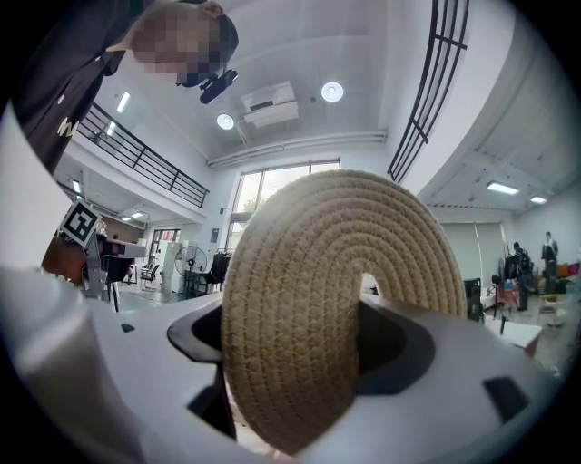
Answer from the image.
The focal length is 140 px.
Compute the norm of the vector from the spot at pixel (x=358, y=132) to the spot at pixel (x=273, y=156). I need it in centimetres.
271.7
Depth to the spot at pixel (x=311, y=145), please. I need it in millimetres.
3760
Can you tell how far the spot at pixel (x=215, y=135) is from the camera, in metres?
4.350
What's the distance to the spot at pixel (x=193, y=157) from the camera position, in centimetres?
390.1
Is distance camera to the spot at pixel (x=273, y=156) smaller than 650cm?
yes
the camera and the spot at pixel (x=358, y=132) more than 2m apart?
yes
